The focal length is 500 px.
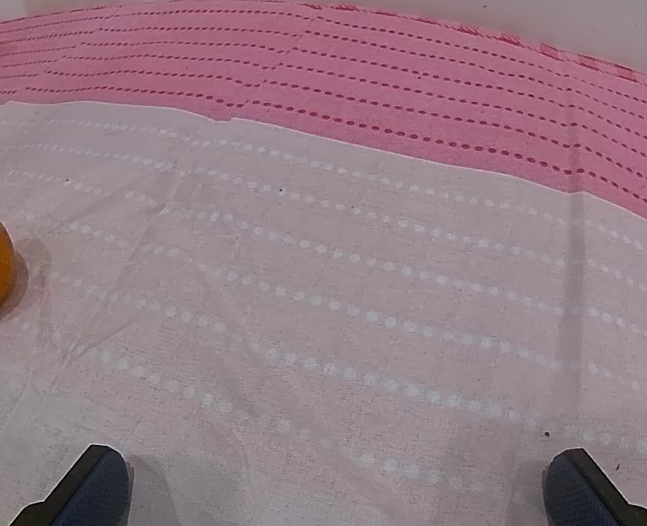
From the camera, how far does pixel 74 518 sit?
0.077 metres

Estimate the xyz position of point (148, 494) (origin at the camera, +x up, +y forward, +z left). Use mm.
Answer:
(-54, 104, 43)

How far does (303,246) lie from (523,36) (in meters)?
0.219

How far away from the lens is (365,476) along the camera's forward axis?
107 mm

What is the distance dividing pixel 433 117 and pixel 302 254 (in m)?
0.095

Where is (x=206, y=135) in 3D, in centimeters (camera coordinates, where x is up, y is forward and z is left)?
(5.3, 19.7, 4.8)

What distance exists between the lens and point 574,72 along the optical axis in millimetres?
241

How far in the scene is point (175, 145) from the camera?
0.637 feet

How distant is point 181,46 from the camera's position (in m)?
0.261

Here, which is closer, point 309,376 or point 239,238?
point 309,376

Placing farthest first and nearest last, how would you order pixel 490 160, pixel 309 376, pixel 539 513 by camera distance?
pixel 490 160 → pixel 309 376 → pixel 539 513

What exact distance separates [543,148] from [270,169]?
0.367ft

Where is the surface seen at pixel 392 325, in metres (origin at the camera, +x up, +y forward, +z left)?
(-0.017, 0.135, -0.019)

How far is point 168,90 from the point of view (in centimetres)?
22.5

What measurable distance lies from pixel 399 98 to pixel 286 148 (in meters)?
0.061

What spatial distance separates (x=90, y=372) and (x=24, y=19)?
1.305 feet

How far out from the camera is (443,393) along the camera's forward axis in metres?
0.121

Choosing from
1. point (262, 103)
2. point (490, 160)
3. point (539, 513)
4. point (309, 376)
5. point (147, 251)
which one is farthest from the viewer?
point (262, 103)

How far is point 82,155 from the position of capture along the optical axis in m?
0.195

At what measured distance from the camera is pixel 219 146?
0.191m

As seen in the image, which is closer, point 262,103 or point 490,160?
point 490,160

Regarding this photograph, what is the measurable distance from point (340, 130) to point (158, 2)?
22.4cm

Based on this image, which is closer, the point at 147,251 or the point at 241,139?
the point at 147,251
